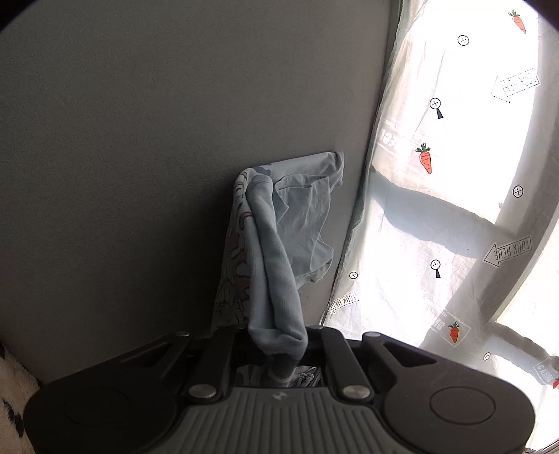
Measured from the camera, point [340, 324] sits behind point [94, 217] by 80.6 centimetres.
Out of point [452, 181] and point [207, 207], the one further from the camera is point [452, 181].
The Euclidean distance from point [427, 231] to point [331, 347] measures 62.0 centimetres.
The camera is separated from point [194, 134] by 19.4 centimetres.
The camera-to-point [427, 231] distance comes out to 58.4 centimetres.
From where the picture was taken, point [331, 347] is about 8.9 centimetres away.
